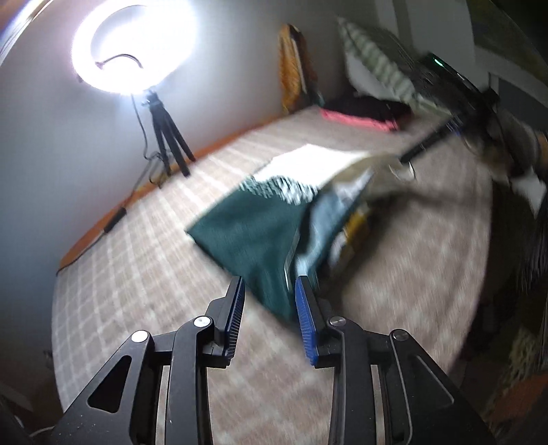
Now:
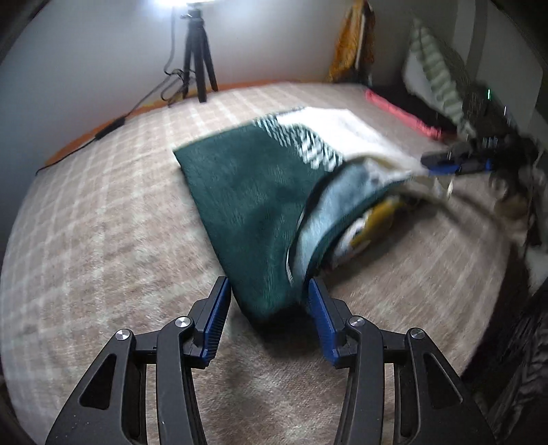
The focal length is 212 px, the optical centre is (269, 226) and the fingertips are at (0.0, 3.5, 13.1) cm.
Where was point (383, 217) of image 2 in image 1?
[358, 229]
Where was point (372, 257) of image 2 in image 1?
[361, 260]
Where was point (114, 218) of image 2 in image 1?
[158, 297]
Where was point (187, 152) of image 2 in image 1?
[197, 229]
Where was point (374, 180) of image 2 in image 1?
[344, 198]
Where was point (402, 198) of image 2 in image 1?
[370, 203]
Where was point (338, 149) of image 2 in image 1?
[310, 182]
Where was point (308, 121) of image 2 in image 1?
[280, 170]
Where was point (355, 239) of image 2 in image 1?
[342, 251]
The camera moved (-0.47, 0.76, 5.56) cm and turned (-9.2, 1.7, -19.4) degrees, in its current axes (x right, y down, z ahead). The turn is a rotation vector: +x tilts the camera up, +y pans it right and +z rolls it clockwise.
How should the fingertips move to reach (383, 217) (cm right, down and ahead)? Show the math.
In image 1: (358, 229)
Lens distortion: too large to triangulate
Depth: about 15.3 cm
Right of the camera: about 9.1 cm
Down from the camera: about -0.7 cm
From the fingertips = (right, down, depth) - fingertips = (9.1, -0.7, 15.3) - (0.0, 3.5, 13.1) = (9.1, -4.2, 2.2) cm
Would the fingertips close on that exact spot? no
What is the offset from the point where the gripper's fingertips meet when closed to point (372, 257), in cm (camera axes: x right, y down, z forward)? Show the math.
In image 1: (361, 260)
Lens distortion: too large to triangulate
Depth: about 15.1 cm
Right of the camera: about 8.1 cm
Down from the camera: about 2.4 cm
From the fingertips = (right, down, depth) - fingertips = (8.1, 2.4, 15.1) - (0.0, 3.5, 13.1) = (8.1, -1.1, 2.0) cm
Would the fingertips close on that exact spot? no
